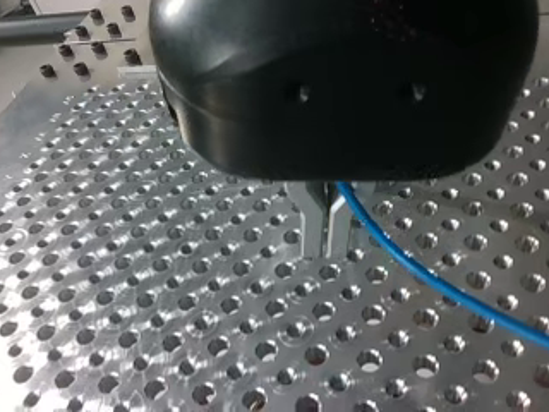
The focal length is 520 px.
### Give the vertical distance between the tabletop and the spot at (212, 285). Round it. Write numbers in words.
Zero centimetres

